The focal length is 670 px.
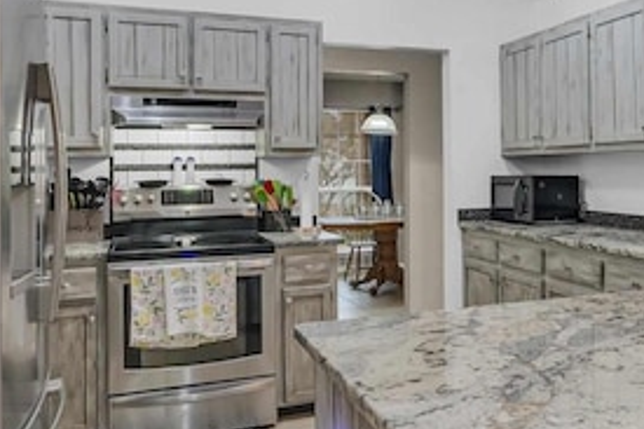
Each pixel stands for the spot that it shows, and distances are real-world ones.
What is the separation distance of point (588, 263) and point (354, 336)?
91.9 inches

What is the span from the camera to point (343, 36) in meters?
4.37

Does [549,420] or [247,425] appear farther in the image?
[247,425]

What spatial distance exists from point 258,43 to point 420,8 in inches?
47.9

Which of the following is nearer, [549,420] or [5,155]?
[549,420]

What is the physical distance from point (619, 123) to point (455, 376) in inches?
112

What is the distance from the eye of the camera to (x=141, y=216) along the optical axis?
4077mm

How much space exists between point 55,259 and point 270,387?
181cm

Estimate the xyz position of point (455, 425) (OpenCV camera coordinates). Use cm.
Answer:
(17, 26, 82)

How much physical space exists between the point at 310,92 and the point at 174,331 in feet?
5.28

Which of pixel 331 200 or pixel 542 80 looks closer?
pixel 542 80

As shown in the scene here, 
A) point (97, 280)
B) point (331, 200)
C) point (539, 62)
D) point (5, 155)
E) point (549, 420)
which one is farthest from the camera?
point (331, 200)

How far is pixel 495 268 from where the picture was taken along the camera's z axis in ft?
13.8

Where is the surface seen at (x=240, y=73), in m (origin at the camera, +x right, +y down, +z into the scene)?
(-0.45, -0.84, 4.04)

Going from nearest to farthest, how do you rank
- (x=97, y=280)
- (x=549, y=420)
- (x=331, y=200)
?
(x=549, y=420) < (x=97, y=280) < (x=331, y=200)

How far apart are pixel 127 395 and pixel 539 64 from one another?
3.05 meters

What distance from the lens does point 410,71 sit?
5.60 m

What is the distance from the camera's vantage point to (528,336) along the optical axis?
1.23 m

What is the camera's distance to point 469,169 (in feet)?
15.3

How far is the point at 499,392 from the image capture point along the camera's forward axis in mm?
933

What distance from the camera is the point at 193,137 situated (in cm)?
420

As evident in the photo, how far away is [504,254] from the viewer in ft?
13.4

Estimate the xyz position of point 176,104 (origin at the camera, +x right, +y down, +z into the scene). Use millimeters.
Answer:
(-784, -626, 3919)
